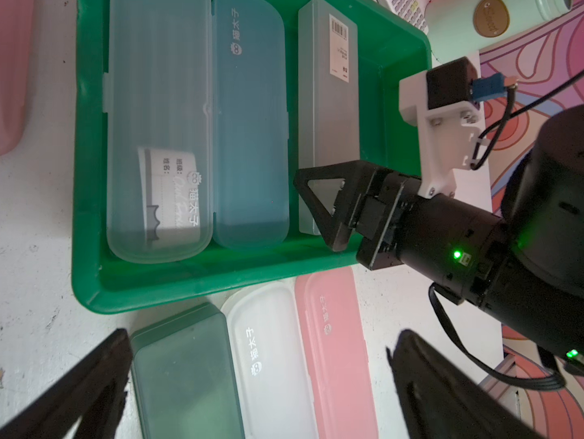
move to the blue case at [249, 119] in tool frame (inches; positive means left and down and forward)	+0, -1, +7
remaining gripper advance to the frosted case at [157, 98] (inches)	5
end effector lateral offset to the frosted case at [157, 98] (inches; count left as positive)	+3
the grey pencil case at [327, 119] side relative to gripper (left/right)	right
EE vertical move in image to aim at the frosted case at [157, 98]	up
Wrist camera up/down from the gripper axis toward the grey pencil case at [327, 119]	up
